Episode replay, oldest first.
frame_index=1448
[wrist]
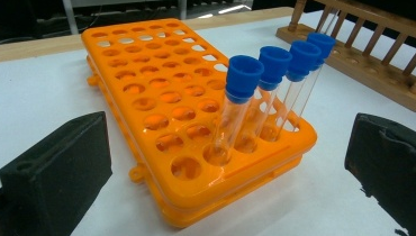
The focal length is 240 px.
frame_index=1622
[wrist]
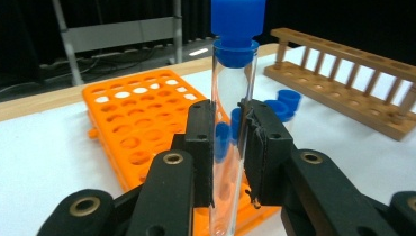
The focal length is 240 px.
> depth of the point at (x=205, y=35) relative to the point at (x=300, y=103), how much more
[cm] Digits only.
210.3
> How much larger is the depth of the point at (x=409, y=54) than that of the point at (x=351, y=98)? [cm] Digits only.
48.3
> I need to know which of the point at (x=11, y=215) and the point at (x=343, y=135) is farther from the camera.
point at (x=343, y=135)
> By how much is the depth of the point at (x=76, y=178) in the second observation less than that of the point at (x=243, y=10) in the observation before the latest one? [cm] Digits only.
212.6
